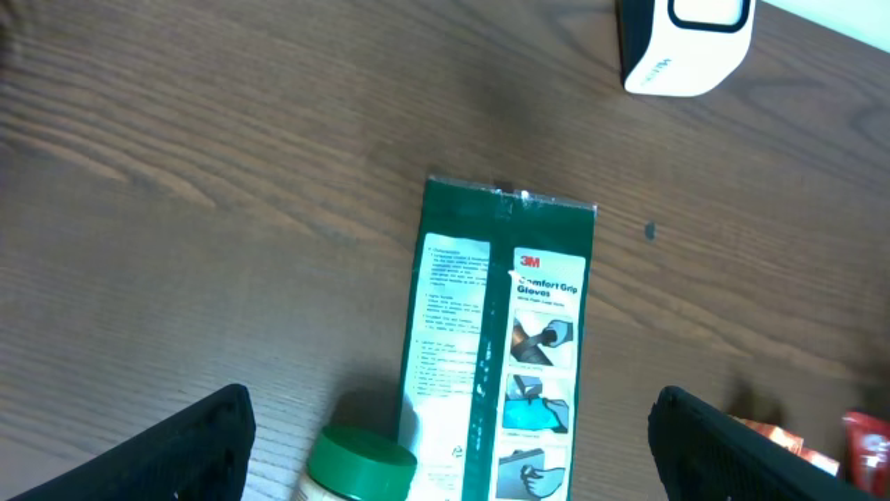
- Should a stitched panorama frame go on the right or left edge to reveal more space on the side of the gripper opposite the package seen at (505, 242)?
(1) left (2) right
- (1)
- Which way should the gripper move sideways to bump into the package, left or right, from the camera's view?
(1) left (2) right
- (2)
